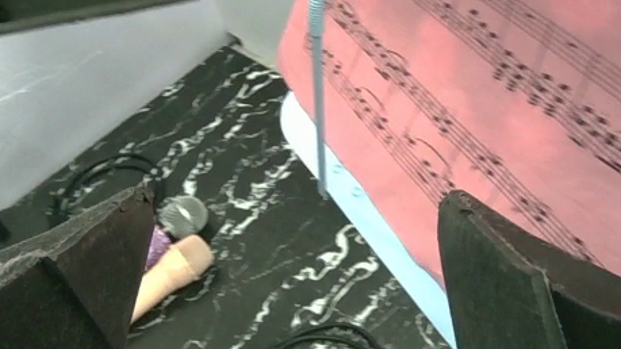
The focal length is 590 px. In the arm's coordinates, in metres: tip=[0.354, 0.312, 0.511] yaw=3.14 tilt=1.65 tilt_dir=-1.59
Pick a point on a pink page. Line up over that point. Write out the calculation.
Pink page: pixel (609, 58)
Where the gripper would land: below the image
Offset right in the image ≈ 0.076 m
Offset up in the image ≈ 0.009 m
Image right, in the arm's axes = (cos(yaw), sin(yaw)) = (cos(3.14), sin(3.14)) = (-1.000, 0.002)
Image up, in the arm's axes = (-sin(yaw), cos(yaw)) = (-0.002, -1.000)
Move = offset right × image right + offset up × image up = 0.076 × (-1.000, 0.002) + 0.009 × (-0.002, -1.000) = (-0.076, -0.009) m
New position = tip + move = (0.354, 0.312) + (-0.076, -0.009) = (0.278, 0.303) m
Length of the move = √((-0.076)² + (-0.009)²) = 0.077 m
Lined up before the move (within 0.02 m)? 0.077 ≥ 0.02, so no
